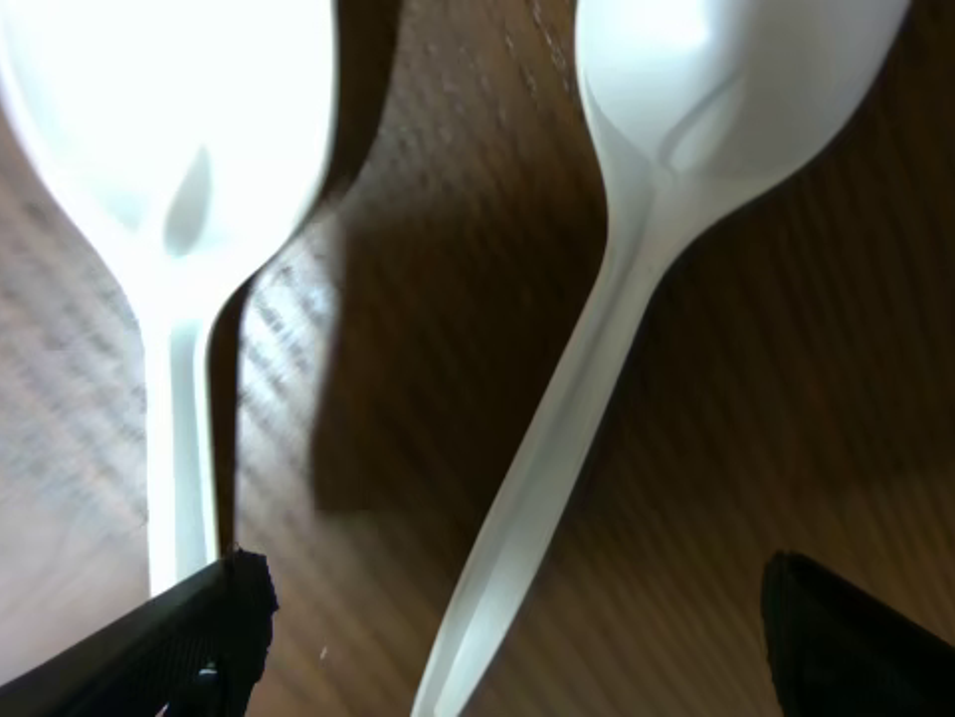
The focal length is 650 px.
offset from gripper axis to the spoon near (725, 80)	Right 2.6 cm, up 6.8 cm
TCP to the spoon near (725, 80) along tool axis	1.3 cm
